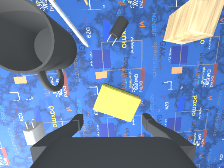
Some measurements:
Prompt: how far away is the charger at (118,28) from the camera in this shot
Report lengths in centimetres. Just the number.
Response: 18.2

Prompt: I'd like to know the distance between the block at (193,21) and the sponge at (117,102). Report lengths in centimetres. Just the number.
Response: 18.2

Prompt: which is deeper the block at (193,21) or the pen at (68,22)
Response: pen

